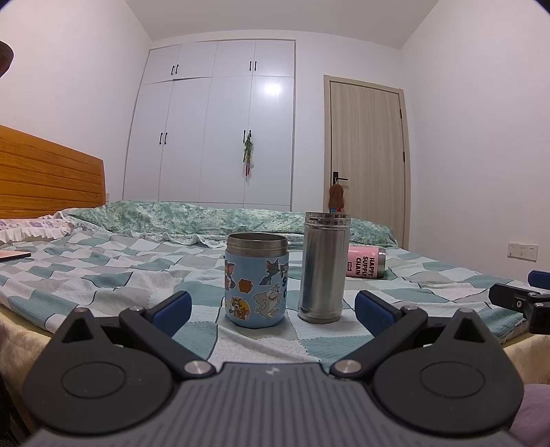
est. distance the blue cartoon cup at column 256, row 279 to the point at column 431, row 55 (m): 2.79
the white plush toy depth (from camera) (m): no white plush toy in this image
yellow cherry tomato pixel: not in frame
